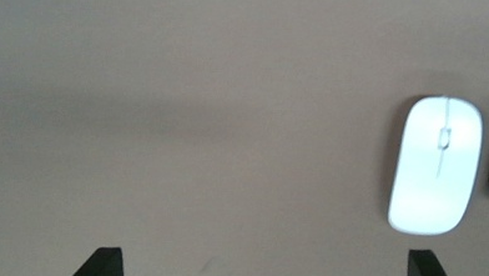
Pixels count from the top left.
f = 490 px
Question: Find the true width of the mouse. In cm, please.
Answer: 5.8 centimeters

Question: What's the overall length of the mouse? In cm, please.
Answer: 10.8 centimeters

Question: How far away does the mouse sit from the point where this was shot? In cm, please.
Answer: 35.0 centimeters

